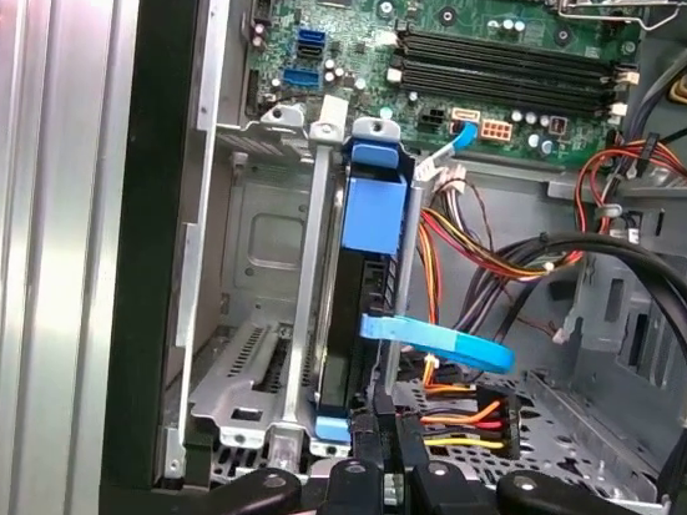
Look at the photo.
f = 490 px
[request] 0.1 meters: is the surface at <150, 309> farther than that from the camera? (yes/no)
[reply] yes
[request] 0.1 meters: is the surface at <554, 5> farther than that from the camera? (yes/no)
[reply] yes
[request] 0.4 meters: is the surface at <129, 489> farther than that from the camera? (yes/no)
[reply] no
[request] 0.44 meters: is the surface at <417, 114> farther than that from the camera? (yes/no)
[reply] no
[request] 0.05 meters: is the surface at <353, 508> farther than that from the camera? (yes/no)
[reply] yes
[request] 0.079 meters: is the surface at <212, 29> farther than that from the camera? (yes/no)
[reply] yes
